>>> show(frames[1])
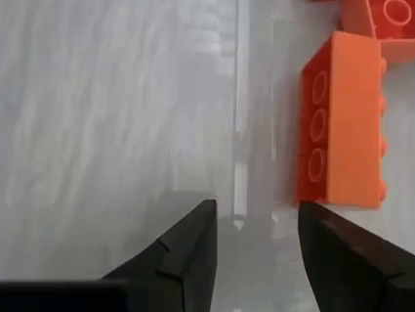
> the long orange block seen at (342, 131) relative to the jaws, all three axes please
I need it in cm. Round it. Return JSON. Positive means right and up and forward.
{"right_cm": 3, "up_cm": 3, "forward_cm": 2}
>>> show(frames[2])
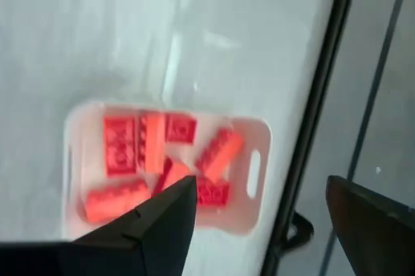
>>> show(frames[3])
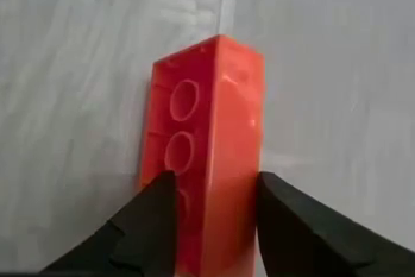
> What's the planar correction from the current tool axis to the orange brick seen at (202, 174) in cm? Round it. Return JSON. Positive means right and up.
{"right_cm": 0, "up_cm": 1}
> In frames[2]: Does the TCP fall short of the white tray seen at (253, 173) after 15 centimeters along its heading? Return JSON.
{"estimate": true}
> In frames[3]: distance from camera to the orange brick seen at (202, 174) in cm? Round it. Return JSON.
{"estimate_cm": 10}
